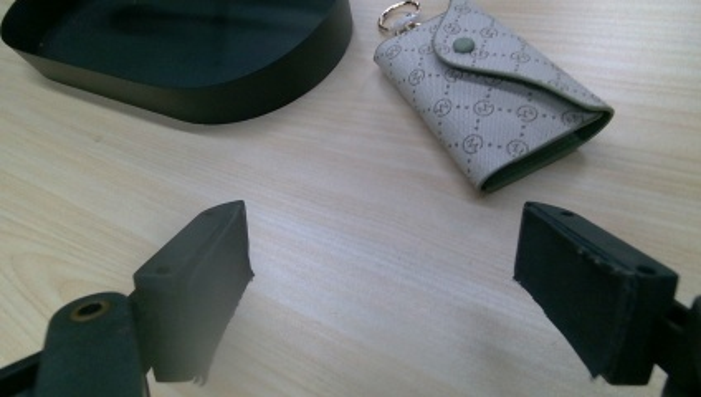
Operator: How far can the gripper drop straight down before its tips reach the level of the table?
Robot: I'd estimate 4.6 cm.
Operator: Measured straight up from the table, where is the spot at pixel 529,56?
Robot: Its height is 2.6 cm.
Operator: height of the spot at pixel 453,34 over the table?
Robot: Its height is 2.7 cm.
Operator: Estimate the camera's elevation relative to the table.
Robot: The camera is at 14.5 cm.
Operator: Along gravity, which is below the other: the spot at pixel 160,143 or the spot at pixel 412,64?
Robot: The spot at pixel 160,143 is lower.
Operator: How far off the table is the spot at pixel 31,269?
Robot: It's 0.0 cm up.
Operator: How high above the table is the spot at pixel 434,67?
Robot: It's 2.2 cm up.
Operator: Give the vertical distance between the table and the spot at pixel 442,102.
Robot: It's 2.0 cm up.
